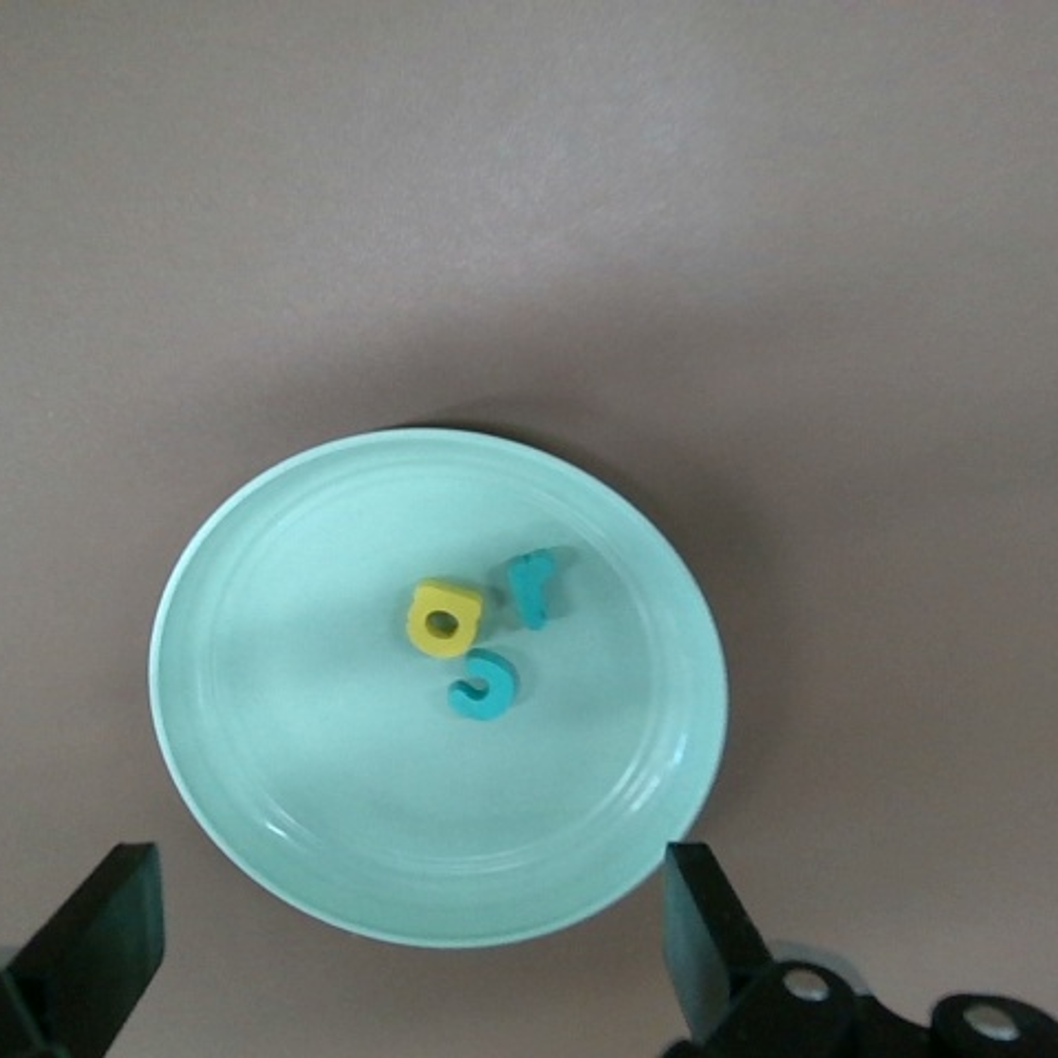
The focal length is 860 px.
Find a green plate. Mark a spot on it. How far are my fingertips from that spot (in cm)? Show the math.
Where the fingertips would meet: pixel (416, 861), depth ≈ 16.4 cm
Green plate: pixel (411, 821), depth ≈ 32.2 cm
Forward = object depth - fingertip depth = 32.2 - 16.4 = 15.8 cm
Right of the fingertips ≈ -1.2 cm
Down from the fingertips ≈ 4.4 cm
Total distance = sqrt(forward^2 + right^2 + down^2) = sqrt(15.8^2 + (-1.2)^2 + 4.4^2) = 16.4 cm
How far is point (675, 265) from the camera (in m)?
0.27
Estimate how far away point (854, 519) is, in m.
0.29
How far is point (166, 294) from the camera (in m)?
0.28
